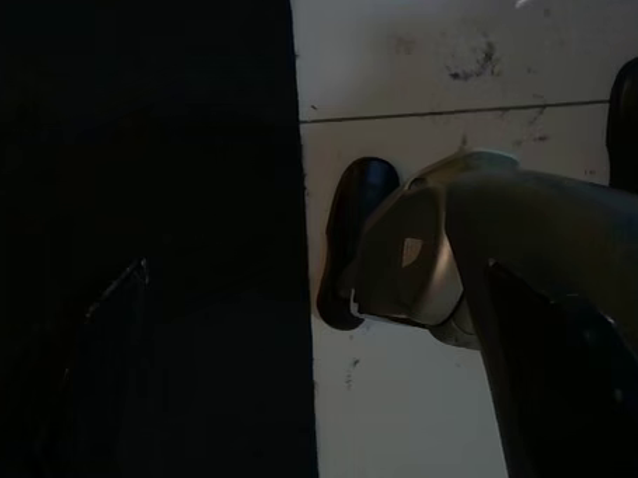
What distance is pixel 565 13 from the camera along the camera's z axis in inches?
23.78

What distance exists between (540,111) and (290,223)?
297mm

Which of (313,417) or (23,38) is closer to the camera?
(23,38)

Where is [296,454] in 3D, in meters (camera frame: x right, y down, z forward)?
(-0.027, 0.256, 0.678)

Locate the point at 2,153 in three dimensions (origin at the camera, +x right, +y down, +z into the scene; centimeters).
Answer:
(-34.5, -9.3, 58.4)

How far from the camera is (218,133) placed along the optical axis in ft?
1.962

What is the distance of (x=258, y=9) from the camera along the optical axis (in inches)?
22.72

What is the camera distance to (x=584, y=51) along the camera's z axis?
2.009 feet

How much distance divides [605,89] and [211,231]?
45.4 cm

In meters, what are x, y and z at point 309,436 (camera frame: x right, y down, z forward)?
(-0.012, 0.233, 0.675)

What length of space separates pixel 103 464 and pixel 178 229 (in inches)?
21.51

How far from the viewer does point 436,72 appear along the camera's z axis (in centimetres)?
60.8

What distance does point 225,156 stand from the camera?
60.3 cm

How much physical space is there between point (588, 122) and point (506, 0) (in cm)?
15.9

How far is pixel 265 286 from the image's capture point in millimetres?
634

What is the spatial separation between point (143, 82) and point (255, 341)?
0.312 metres

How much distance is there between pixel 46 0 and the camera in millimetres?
556

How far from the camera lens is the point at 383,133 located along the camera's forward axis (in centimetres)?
61.6

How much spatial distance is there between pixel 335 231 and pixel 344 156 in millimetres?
83
